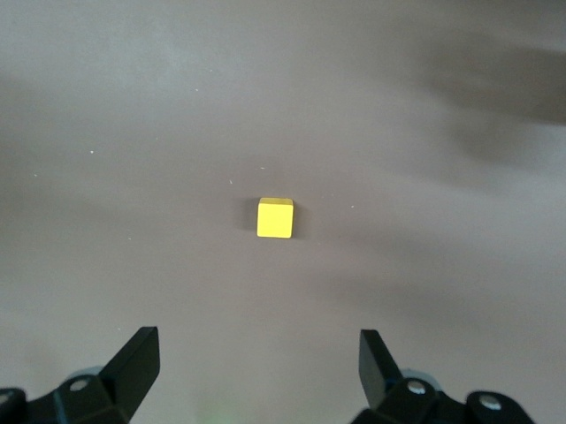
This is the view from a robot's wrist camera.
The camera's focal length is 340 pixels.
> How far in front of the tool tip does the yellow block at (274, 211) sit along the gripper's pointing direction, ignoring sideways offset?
326 millimetres more.
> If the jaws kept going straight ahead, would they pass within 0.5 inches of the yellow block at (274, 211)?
no
